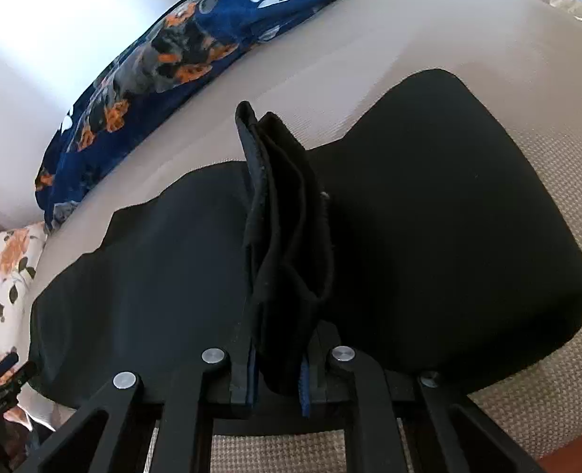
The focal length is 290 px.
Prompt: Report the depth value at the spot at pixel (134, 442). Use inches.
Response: I'd say 2.0in.

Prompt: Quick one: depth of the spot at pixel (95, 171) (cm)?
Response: 49.7cm.

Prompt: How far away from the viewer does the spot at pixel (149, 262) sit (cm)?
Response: Roughly 21.2cm.

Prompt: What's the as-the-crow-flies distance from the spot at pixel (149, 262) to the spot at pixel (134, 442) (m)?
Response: About 0.181m.

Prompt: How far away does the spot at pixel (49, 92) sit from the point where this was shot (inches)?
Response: Roughly 18.5in from the viewpoint.

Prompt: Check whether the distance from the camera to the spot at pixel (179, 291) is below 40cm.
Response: Yes.

